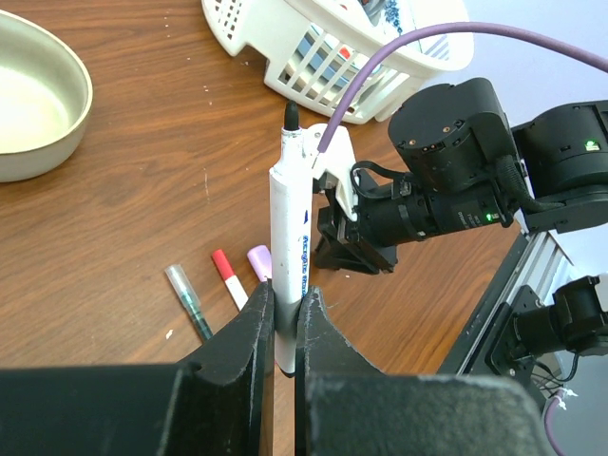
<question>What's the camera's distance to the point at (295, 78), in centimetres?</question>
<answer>48.3 cm</answer>
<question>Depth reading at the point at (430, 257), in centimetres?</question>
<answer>54.2 cm</answer>
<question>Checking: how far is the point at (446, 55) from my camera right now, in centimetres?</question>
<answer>57.1 cm</answer>
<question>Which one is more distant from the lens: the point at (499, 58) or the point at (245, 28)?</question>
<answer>the point at (499, 58)</answer>
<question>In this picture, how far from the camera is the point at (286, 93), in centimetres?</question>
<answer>50.7 cm</answer>
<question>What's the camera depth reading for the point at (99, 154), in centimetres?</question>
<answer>35.6 cm</answer>
